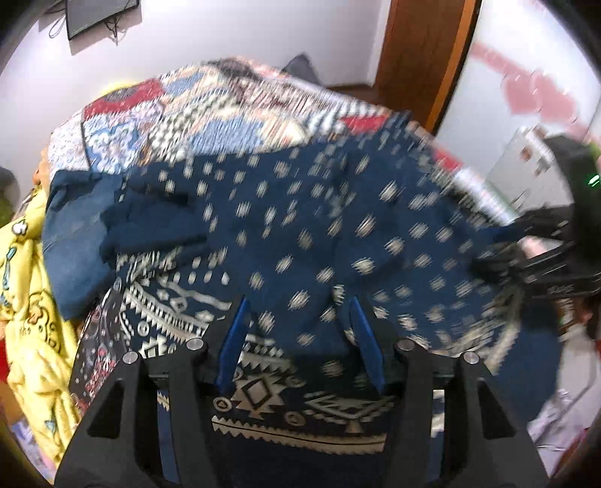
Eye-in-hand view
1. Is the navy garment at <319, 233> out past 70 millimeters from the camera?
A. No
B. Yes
B
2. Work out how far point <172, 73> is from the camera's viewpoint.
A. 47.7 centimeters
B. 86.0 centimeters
A
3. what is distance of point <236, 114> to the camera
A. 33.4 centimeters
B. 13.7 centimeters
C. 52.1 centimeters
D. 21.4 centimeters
A
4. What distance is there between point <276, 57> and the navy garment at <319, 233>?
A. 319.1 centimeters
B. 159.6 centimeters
B
